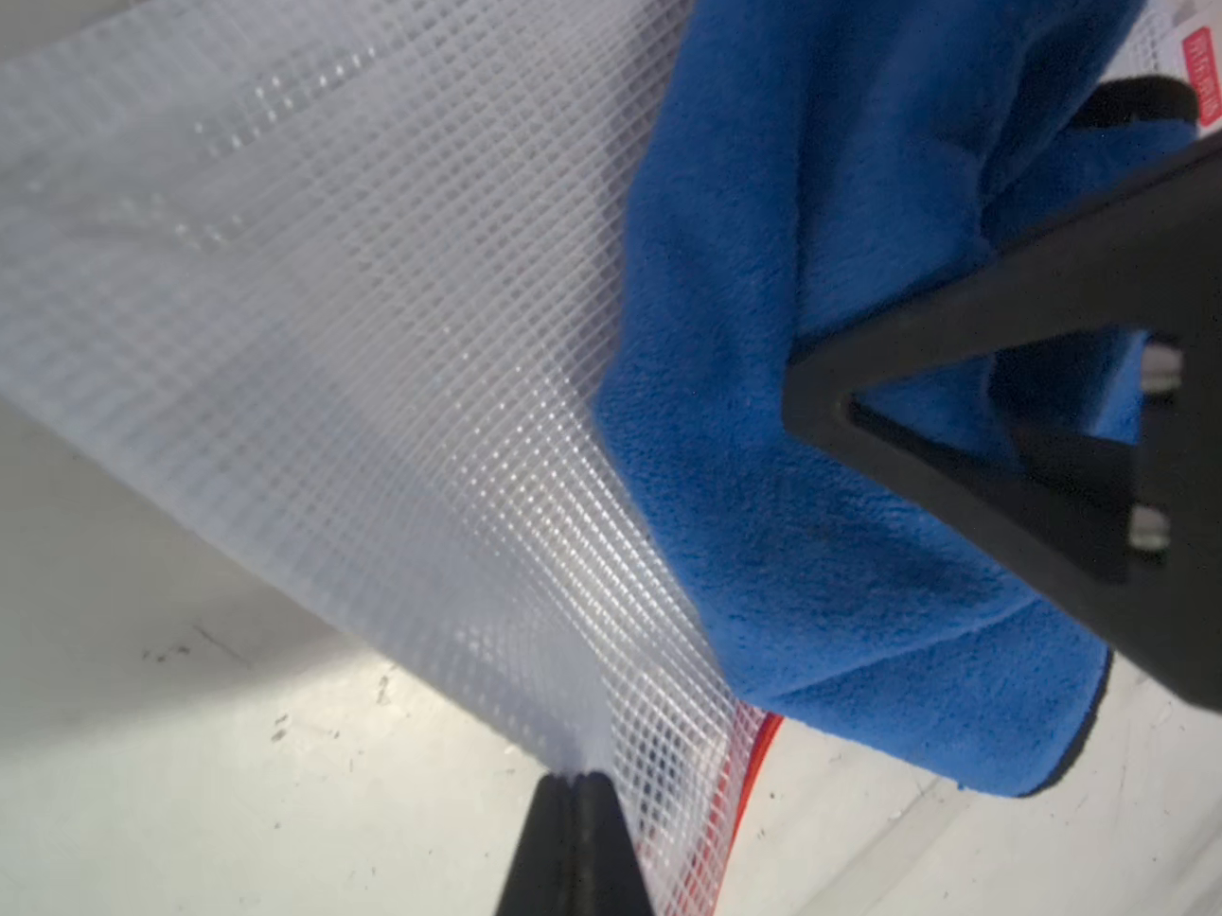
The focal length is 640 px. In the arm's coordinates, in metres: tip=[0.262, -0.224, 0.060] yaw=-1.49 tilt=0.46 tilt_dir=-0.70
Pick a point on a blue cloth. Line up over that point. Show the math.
Blue cloth: pixel (908, 26)
Going straight down, the gripper lands at: (519, 669)
Offset right in the image ≈ 0.049 m
Offset up in the image ≈ 0.107 m
Image right, in the arm's axes = (cos(yaw), sin(yaw)) = (cos(-1.49), sin(-1.49)) = (0.081, -0.997)
Image up, in the arm's axes = (-sin(yaw), cos(yaw)) = (0.997, 0.081)
Move = offset right · image right + offset up · image up = 0.049 · (0.081, -0.997) + 0.107 · (0.997, 0.081) = (0.111, -0.040) m
Goal = tip + move = (0.262, -0.224) + (0.111, -0.040) = (0.373, -0.264) m
Length of the move = √(0.111² + (-0.040)²) = 0.118 m
Lined up to begin with (within 0.02 m)? 0.118 ≥ 0.02, so no
